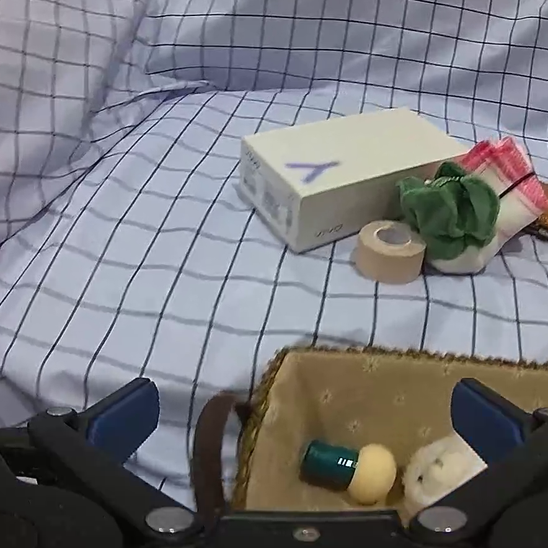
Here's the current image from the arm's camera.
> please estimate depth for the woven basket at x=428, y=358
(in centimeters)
27.7 cm.
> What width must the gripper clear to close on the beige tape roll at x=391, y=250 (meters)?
0.048 m.
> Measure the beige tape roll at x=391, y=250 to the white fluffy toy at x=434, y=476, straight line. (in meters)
0.152 m.
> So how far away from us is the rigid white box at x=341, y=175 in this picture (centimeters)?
32.8 cm.
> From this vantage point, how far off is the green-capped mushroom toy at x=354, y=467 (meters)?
0.268 m.
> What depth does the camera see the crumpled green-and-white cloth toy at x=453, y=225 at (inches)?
11.8 in.
